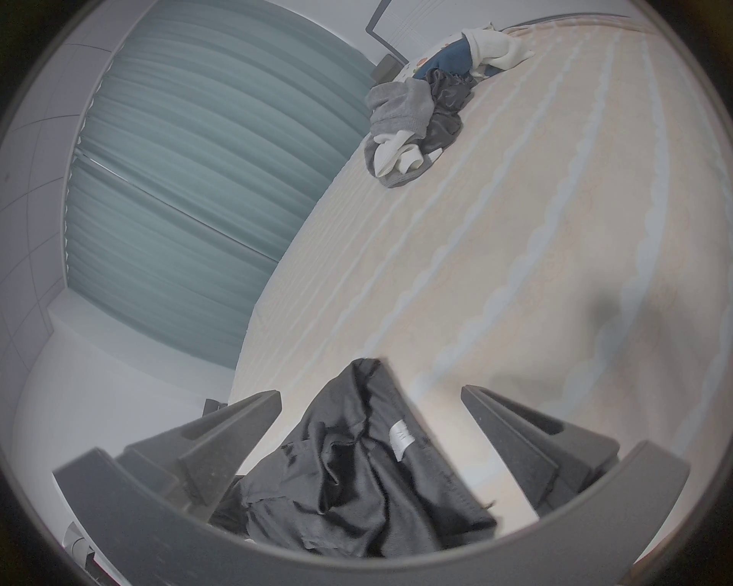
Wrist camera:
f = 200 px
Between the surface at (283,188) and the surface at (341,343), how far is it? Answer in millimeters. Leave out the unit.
1446
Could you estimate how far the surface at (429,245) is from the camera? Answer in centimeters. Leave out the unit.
20.8
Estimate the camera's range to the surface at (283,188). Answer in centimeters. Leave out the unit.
128.8
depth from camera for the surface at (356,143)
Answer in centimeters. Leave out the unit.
123.6
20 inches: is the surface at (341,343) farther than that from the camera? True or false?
False
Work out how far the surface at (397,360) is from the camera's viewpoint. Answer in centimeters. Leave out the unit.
17.7
